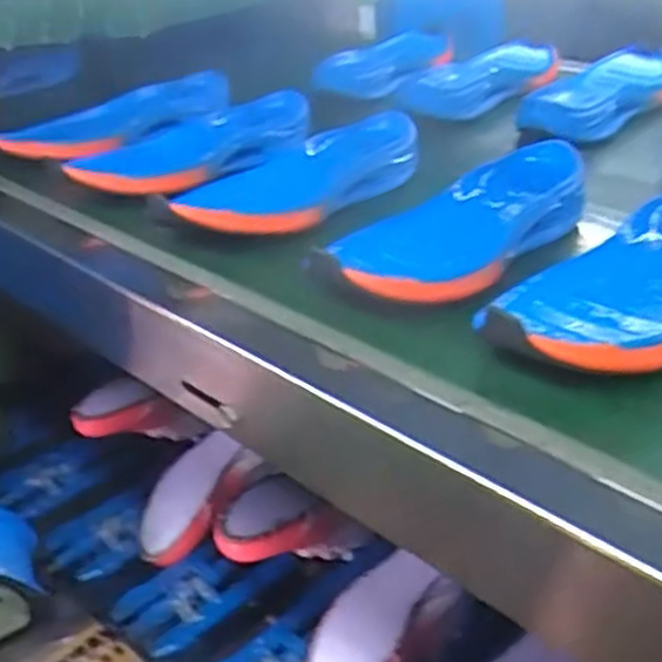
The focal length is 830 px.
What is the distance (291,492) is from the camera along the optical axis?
0.819 metres

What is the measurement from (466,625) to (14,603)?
1.398 ft

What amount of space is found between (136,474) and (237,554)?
0.290 metres

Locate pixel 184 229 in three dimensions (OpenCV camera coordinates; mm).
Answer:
(-113, -79, 639)

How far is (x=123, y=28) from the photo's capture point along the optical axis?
992 millimetres

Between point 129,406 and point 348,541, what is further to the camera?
point 129,406

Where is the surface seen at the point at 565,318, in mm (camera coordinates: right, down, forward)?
(136, -7, 480)

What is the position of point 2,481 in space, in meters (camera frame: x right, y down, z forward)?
(-0.399, 0.183, 1.011)

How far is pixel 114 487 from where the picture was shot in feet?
3.321

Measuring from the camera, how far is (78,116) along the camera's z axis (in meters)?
0.838

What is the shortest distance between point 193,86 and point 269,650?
0.565 meters

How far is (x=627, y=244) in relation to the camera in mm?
519

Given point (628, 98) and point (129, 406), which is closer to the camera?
point (628, 98)

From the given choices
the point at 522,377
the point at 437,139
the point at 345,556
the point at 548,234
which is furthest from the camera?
the point at 345,556

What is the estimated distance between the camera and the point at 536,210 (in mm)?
585

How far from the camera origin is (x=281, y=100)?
2.623 feet

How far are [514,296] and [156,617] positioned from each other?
532 mm

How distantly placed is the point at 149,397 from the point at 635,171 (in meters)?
0.581

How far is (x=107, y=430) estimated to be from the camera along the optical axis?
959 millimetres

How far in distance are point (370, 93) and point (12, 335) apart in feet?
1.604

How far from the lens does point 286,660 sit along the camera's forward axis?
78.2 centimetres

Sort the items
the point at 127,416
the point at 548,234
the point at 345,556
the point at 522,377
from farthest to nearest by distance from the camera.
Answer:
1. the point at 127,416
2. the point at 345,556
3. the point at 548,234
4. the point at 522,377

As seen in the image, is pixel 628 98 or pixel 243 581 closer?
pixel 628 98
